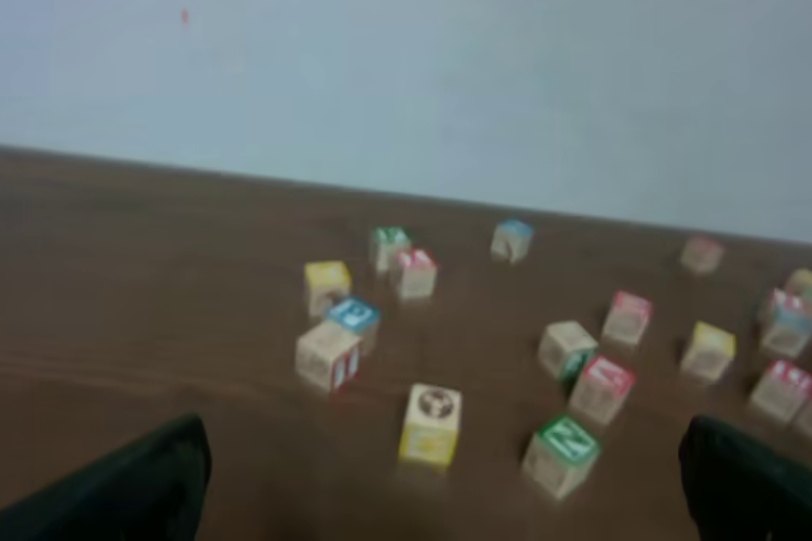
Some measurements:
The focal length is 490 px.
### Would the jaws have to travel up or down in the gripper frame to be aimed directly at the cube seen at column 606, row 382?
down

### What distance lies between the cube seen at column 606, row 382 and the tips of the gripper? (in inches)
10.1 in

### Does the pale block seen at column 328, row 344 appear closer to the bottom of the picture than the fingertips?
no

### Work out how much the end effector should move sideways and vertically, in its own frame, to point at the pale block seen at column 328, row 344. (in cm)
7.1 cm left, 10.6 cm down

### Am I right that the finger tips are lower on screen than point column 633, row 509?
no

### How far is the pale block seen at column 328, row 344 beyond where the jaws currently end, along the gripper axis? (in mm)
187 mm

